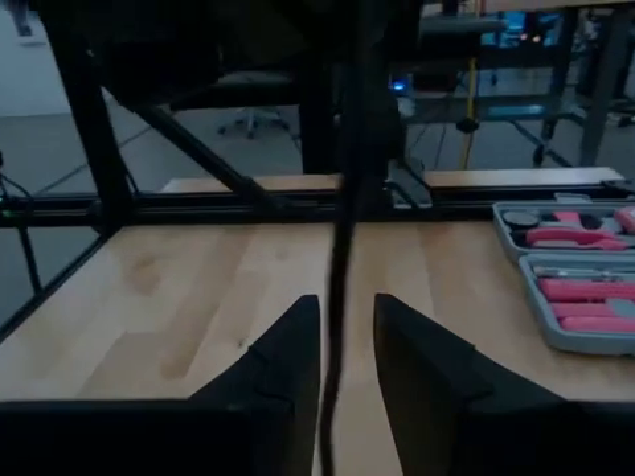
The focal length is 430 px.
closest to lens, the black frame rail at (x=275, y=205) or the spot at pixel (x=151, y=159): black frame rail at (x=275, y=205)
closest to lens, the spot at pixel (x=572, y=111) or the spot at pixel (x=36, y=118): spot at pixel (x=572, y=111)
closest to lens, the spot at pixel (x=560, y=177) or the spot at pixel (x=349, y=267): spot at pixel (x=349, y=267)
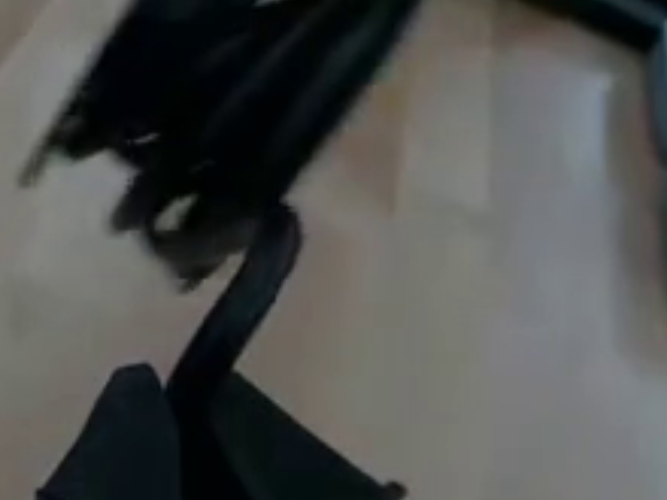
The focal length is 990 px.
closest to lens, the spot at pixel (x=95, y=362) or the spot at pixel (x=632, y=156): spot at pixel (x=95, y=362)
closest to lens, the spot at pixel (x=180, y=337) or the spot at pixel (x=222, y=450): spot at pixel (x=222, y=450)
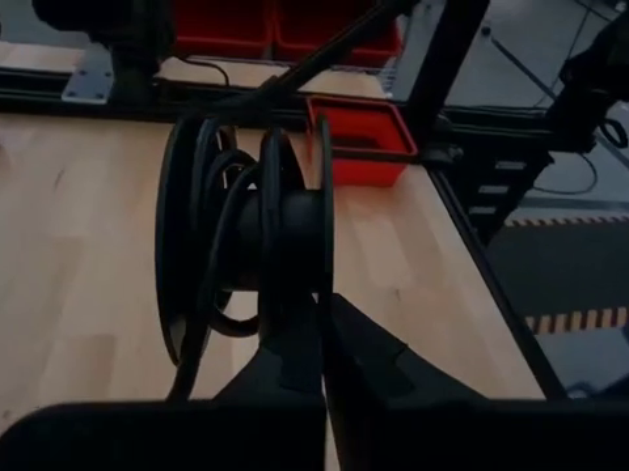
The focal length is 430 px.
closest to lens, the spot at pixel (x=24, y=312) or the black reel at (x=241, y=236): black reel at (x=241, y=236)
closest to lens, the spot at pixel (x=545, y=240) or the spot at pixel (x=291, y=100): spot at pixel (x=291, y=100)
